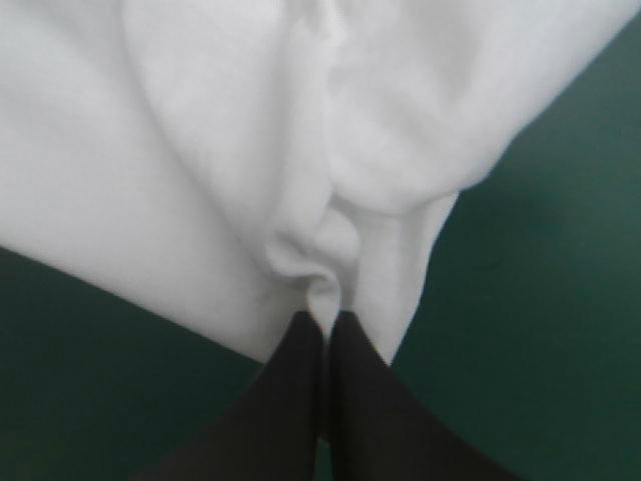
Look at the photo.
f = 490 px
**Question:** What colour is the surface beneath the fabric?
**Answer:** Dark green

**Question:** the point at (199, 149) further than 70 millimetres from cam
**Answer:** Yes

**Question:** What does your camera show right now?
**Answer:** A close, blurry view of bunched white fabric over a dark green surface, with dark gripper tips at the bottom edge.

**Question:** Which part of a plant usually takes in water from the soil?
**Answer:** The roots

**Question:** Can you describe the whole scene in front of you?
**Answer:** A piece of soft, folded cloth fills much of the upper part of the view, gathering to a narrow point near the dark gripper tips at the bottom. Beneath it is a plain, dark surface, and the image is rather blurry.

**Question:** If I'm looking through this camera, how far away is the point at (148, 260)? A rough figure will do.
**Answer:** 144 millimetres from the camera.

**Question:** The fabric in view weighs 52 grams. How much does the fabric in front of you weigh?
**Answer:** 52 grams

